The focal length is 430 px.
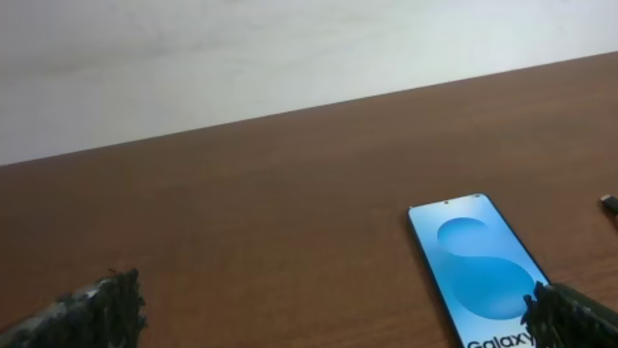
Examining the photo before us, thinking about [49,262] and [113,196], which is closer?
[49,262]

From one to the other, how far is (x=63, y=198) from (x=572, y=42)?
72.9 cm

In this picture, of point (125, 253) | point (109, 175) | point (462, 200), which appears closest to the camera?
point (462, 200)

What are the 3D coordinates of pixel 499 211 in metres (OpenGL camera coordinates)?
(0.163, -0.032, -0.353)

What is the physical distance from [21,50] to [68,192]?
203 mm

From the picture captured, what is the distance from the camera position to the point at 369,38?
0.58 m

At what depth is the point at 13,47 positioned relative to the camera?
568mm

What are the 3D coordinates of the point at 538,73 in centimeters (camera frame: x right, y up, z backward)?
(33.7, 14.7, -58.9)

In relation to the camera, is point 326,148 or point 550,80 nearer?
point 326,148

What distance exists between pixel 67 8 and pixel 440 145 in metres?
0.49

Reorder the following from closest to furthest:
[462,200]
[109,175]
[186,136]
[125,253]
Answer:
[462,200] → [125,253] → [109,175] → [186,136]

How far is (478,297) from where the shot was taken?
0.29 m

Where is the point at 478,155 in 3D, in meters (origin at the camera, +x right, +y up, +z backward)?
(0.182, 0.020, -0.442)

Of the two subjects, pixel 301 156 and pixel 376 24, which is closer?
pixel 301 156

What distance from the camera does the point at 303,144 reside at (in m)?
0.54

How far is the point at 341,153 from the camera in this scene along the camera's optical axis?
498mm

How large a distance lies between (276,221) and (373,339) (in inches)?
6.34

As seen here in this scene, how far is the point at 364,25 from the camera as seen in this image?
0.57 meters

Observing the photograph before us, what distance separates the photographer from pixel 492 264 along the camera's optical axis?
30.7 centimetres

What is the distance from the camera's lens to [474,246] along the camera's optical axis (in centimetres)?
32.6

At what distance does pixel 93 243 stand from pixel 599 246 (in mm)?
451

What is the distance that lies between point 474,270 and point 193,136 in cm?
43.7

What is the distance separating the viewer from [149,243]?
42.1 centimetres
